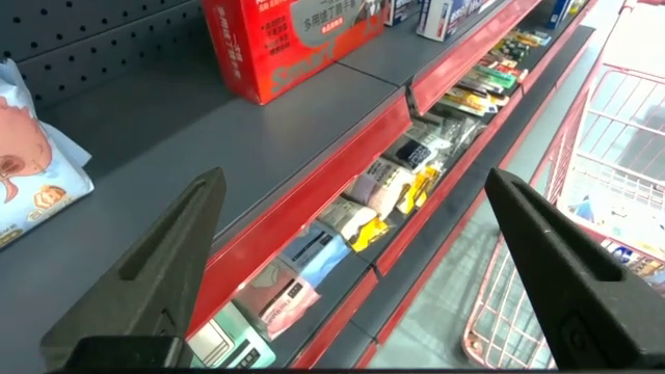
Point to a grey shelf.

208,135

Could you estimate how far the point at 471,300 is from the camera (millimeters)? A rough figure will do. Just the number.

1155

